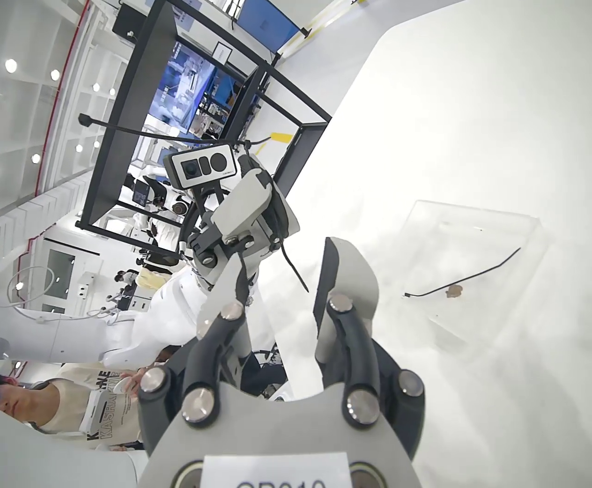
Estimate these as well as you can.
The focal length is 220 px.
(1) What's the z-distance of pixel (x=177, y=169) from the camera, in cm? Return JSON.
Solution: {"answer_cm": 20.6}
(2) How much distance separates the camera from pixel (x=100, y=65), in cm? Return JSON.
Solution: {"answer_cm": 361.6}
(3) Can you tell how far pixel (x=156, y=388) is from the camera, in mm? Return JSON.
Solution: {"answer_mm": 64}
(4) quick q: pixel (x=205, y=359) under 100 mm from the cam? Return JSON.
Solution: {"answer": true}
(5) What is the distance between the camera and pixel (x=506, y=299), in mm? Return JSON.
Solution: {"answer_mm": 157}
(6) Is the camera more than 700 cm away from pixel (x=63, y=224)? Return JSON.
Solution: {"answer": false}
